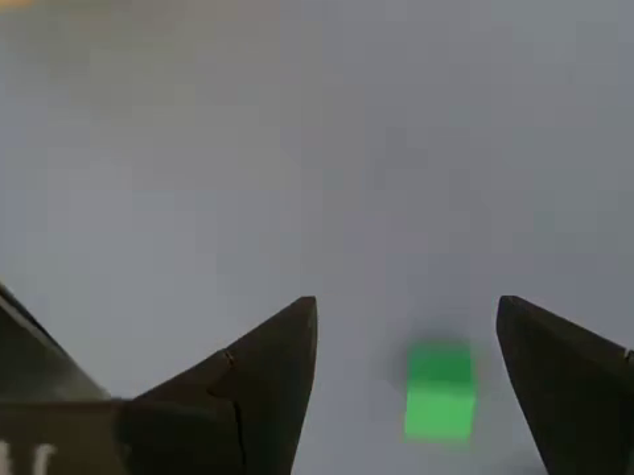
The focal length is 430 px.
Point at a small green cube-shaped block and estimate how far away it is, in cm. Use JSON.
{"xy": [440, 388], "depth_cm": 19.0}
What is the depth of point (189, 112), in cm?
18.6
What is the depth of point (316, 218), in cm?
19.5
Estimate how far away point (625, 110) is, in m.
0.160
